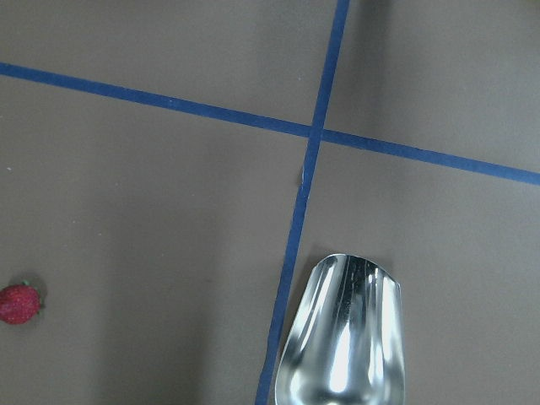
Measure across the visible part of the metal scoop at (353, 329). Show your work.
Physical size ≈ 9.0 cm
Edge pixels: (291, 329), (401, 329)
Size in the image = 401 − 291 = 110 px
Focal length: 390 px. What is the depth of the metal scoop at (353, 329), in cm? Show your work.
Depth = focal length × physical size ÷ size in the image = 390 × 9.0 ÷ 110 = 31.9 cm
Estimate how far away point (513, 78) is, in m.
0.328
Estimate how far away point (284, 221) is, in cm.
32.3
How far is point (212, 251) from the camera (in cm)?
32.2
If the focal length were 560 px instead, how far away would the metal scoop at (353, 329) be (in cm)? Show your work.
Depth = focal length × physical size ÷ size in the image = 560 × 9.0 ÷ 110 = 45.8 cm
